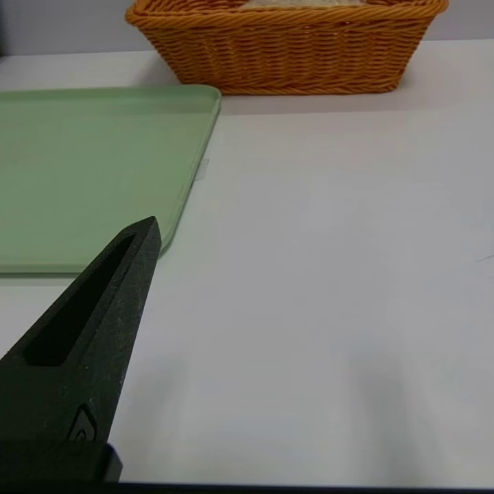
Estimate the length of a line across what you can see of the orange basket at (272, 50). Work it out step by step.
True size: about 24.5 cm
Opposite edges: (154, 47), (416, 47)
Size in pixels = 416 - 154 = 262 px
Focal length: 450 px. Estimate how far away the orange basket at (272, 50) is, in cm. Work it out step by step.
Depth = focal length * true size / size in pixels = 450 * 24.5 / 262 = 42.1 cm
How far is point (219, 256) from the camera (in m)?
0.280
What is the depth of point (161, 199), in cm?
32.7
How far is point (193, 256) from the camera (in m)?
0.280
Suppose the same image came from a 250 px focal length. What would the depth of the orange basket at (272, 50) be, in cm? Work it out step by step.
Depth = focal length * true size / size in pixels = 250 * 24.5 / 262 = 23.4 cm
